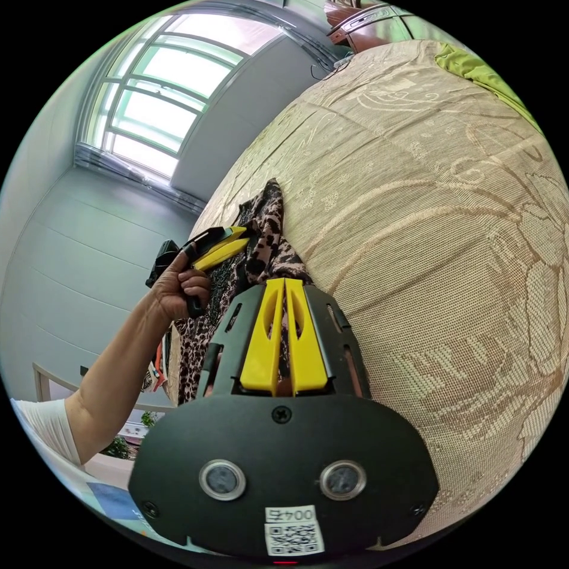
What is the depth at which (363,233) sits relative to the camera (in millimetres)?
172

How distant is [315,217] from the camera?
0.795ft

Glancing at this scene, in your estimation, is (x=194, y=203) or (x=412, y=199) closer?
(x=412, y=199)

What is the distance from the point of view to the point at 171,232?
7.023ft

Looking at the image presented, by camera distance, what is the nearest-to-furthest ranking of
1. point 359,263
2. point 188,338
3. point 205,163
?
point 359,263 → point 188,338 → point 205,163

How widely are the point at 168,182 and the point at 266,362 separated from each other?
10.291 ft

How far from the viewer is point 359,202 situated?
18.8 centimetres

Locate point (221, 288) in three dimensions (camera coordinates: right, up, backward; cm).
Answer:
(-17.6, -1.0, -44.5)

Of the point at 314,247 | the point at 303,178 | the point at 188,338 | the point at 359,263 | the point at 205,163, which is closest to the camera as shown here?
the point at 359,263

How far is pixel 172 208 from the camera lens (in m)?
2.21

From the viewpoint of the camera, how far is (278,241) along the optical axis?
11.10 inches

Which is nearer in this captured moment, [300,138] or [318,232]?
[318,232]

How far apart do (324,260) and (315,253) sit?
0.069 ft

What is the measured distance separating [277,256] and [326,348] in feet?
0.69

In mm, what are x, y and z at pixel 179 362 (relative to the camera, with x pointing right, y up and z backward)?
(-473, -347, -611)

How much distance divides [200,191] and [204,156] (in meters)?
0.58

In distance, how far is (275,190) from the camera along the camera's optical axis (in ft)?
1.12

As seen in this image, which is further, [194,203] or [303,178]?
[194,203]

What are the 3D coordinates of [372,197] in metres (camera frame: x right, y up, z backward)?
(0.109, 0.110, -0.176)

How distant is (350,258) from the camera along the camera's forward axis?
17.6 cm

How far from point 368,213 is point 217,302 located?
40.6 cm

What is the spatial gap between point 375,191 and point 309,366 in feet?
0.70

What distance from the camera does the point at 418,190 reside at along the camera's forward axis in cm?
13.0
